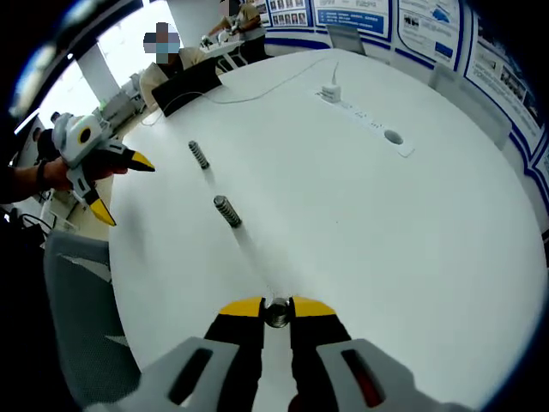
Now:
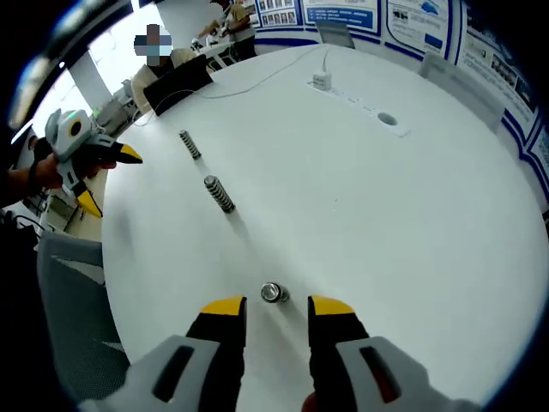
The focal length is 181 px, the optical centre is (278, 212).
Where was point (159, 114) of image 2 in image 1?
[167, 115]
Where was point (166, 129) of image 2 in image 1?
[175, 130]
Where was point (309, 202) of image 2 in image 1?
[311, 222]
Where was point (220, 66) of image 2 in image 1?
[230, 65]
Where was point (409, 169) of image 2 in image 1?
[409, 191]
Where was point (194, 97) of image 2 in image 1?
[203, 100]
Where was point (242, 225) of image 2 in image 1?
[248, 240]
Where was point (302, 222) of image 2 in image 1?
[304, 240]
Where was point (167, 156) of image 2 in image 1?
[176, 163]
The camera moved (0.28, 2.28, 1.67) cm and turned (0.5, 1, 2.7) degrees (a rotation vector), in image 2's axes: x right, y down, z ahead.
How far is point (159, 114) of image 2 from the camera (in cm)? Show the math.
Match in image 1: (167, 115)
Lens distortion: too large to triangulate
Estimated depth ≈ 43.4 cm
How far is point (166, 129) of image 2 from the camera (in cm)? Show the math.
Match in image 1: (175, 130)
Lens distortion: too large to triangulate
Estimated depth ≈ 36.3 cm
